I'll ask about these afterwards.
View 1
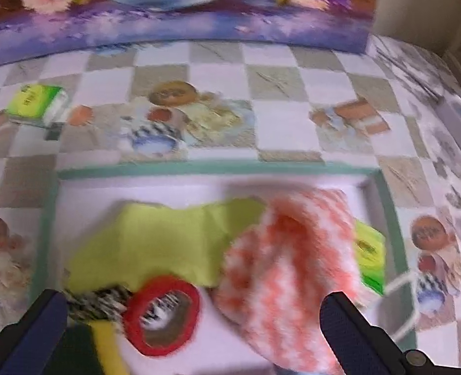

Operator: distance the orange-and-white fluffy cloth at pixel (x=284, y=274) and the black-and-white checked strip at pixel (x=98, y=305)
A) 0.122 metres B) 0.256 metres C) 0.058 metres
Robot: A
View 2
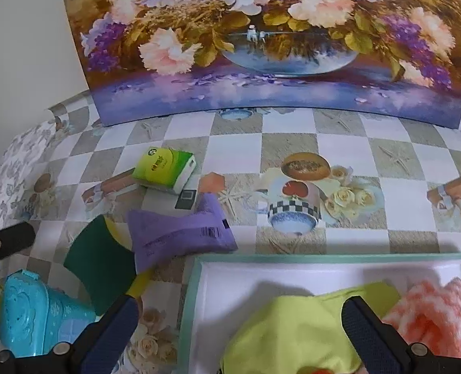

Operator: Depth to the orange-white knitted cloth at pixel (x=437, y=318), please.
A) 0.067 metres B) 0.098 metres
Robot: B
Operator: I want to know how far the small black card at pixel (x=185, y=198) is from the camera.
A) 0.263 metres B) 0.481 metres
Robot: A
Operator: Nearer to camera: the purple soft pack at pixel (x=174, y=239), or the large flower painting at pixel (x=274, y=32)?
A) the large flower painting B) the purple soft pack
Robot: B
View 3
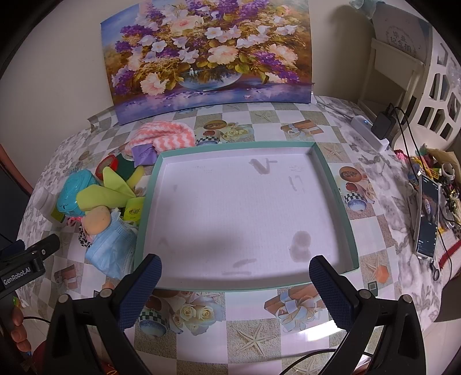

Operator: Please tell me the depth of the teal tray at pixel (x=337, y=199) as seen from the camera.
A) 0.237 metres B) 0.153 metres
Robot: A
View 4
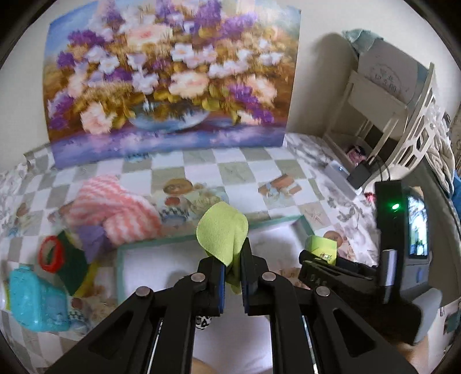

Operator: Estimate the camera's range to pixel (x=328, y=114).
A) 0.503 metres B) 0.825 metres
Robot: A
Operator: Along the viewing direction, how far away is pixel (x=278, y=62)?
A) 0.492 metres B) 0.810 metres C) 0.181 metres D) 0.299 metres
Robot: D
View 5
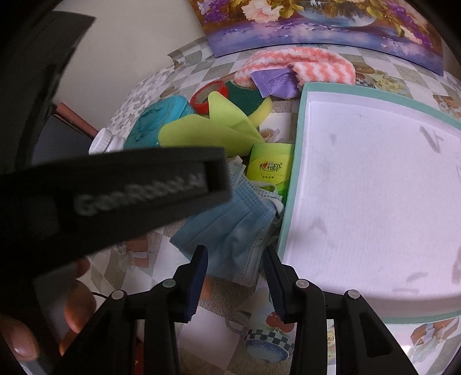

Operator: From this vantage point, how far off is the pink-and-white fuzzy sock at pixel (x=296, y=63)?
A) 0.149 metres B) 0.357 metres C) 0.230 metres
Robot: A
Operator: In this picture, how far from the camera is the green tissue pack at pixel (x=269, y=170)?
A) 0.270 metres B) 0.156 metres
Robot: B
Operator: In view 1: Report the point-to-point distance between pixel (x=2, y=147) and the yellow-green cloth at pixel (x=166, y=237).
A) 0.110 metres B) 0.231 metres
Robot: B
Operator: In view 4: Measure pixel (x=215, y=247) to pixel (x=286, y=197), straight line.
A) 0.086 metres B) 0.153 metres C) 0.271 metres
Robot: C
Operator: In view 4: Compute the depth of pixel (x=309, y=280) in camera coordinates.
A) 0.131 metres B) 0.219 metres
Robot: A
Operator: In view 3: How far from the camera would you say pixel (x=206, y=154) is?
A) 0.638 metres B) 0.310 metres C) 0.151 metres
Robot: B
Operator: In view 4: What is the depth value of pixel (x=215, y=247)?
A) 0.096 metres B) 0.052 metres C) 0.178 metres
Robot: A
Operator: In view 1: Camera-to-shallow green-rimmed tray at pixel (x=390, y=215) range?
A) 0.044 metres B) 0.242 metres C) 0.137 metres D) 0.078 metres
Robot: B
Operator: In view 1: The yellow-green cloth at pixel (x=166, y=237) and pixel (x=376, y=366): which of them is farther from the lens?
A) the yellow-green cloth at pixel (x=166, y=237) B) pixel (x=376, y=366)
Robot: A
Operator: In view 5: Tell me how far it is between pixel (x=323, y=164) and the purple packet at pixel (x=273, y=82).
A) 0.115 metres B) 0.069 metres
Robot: A
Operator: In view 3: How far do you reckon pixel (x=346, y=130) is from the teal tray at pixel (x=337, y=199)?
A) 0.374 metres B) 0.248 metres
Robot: B
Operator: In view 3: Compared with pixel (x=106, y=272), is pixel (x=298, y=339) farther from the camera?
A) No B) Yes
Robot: A
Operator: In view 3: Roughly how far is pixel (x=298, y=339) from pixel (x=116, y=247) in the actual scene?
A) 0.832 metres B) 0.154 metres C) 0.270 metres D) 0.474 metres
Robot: C
